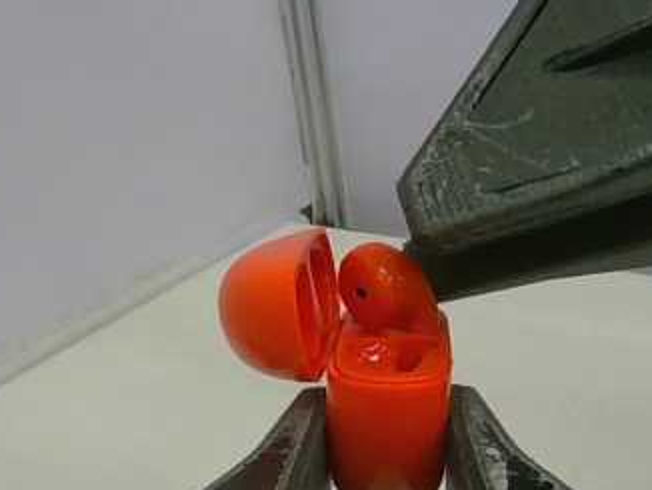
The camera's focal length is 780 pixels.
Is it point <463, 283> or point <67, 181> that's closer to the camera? point <463, 283>
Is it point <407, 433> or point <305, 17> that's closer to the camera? point <407, 433>
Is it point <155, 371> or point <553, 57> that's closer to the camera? point <553, 57>
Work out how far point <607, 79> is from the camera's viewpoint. about 12.6cm
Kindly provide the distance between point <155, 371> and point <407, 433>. about 57.3cm
